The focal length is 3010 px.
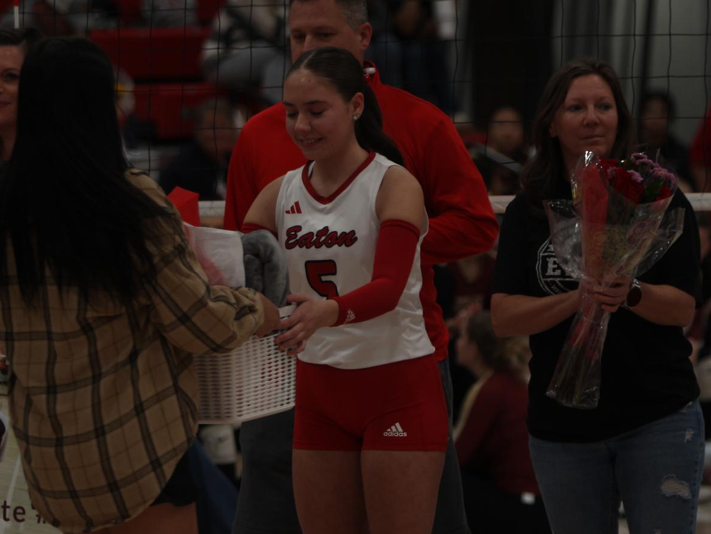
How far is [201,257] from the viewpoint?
6956 mm

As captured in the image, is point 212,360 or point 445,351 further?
point 445,351

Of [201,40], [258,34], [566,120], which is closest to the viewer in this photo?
[566,120]

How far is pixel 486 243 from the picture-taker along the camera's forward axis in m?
8.42

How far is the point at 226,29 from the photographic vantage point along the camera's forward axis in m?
20.5

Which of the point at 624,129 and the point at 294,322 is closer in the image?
the point at 294,322

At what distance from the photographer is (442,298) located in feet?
52.9

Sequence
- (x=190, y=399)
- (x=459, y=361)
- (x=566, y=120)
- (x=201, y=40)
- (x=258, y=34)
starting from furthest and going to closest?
(x=201, y=40) > (x=258, y=34) > (x=459, y=361) > (x=566, y=120) > (x=190, y=399)

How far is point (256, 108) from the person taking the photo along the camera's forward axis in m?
19.7

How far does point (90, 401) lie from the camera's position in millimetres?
6486

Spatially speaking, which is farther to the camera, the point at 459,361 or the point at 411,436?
the point at 459,361

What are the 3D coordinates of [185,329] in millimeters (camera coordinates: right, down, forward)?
(-367, 135, 6516)

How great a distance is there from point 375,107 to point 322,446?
3.30 ft

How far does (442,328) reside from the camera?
8.34m

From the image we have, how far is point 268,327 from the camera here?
701cm

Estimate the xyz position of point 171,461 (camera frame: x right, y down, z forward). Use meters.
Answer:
(-0.40, 0.43, 6.62)

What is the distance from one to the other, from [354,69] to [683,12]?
20.7 m

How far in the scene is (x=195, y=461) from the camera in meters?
13.3

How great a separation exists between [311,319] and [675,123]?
18.3 meters

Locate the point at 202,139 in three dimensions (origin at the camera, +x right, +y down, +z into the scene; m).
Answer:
(-0.89, -0.74, 17.54)

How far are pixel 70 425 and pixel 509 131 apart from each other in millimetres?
12884

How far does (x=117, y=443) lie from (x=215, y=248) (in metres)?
0.64

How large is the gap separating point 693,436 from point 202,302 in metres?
1.91
